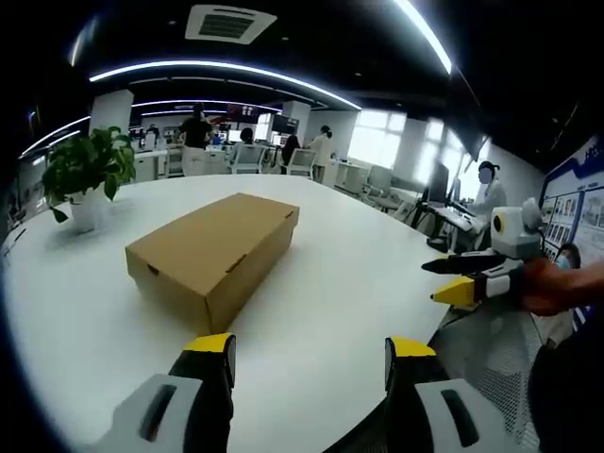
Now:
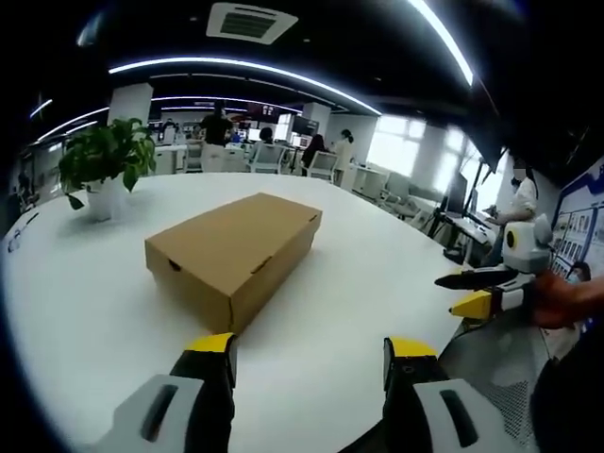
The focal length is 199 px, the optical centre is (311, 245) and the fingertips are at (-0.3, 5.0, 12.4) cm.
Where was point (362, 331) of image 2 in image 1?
[348, 326]
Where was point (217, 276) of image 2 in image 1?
[193, 277]
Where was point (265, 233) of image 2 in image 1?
[241, 232]
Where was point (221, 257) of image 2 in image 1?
[197, 258]
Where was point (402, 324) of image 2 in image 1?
[387, 315]
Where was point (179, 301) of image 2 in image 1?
[163, 305]
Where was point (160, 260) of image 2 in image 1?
[140, 265]
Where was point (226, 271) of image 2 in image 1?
[202, 272]
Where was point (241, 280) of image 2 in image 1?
[216, 280]
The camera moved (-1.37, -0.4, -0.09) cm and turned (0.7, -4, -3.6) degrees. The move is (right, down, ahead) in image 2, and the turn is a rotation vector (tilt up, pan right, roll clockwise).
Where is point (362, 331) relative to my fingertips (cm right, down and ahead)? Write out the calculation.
Match in image 1: (348, 326)
Lens distortion: small
With the camera's turn undone = (348, 326) rotated by (-0.7, 4, 3.6) degrees = (357, 333)
Shift in x = 357 − 362 = -5 px, too small to triangulate
Depth by eye ≈ 26.9 cm
Right of the camera ≈ 7.7 cm
Down from the camera ≈ 12.8 cm
From the fingertips = (right, down, depth) − fingertips = (7.7, 12.8, 26.9) − (-0.3, 5.0, 12.4) = (8.0, 7.8, 14.5) cm
Between the fingers? no
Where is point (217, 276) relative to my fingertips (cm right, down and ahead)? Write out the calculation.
Match in image 1: (193, 277)
Lens distortion: too large to triangulate
Depth by eye ≈ 17.9 cm
Right of the camera ≈ -9.2 cm
Down from the camera ≈ 3.1 cm
From the fingertips = (right, down, depth) − fingertips = (-9.2, 3.1, 17.9) − (-0.3, 5.0, 12.4) = (-8.9, -1.9, 5.5) cm
Between the fingers? no
